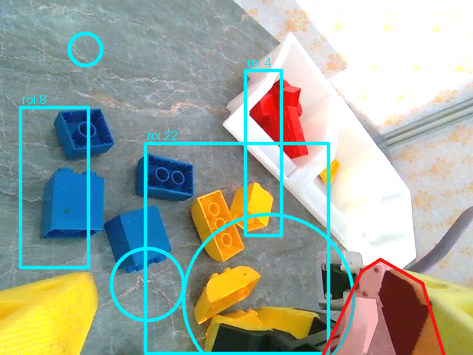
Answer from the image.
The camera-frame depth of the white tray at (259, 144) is 0.34 m.
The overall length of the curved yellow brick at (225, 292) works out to 0.06 m.
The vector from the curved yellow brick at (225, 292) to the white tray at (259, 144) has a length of 0.17 m.
